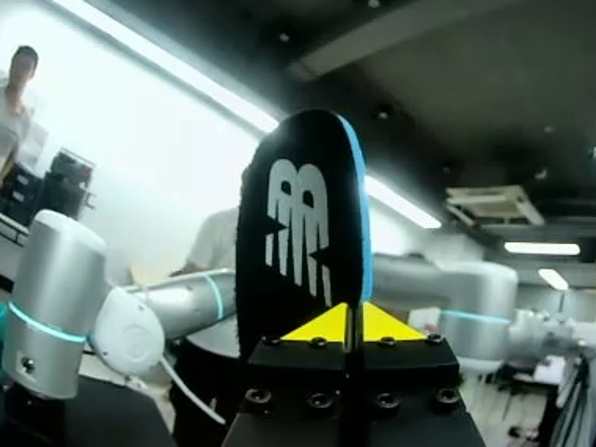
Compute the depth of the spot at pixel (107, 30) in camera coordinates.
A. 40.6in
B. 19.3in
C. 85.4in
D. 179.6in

C

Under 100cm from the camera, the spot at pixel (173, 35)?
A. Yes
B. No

B

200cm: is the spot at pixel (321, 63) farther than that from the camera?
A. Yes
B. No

A

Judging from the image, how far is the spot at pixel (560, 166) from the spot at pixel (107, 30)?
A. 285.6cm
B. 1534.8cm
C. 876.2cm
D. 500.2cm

D

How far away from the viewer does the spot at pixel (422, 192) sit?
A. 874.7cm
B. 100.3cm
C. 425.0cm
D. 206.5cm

C

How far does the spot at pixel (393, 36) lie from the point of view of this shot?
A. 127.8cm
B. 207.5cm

B

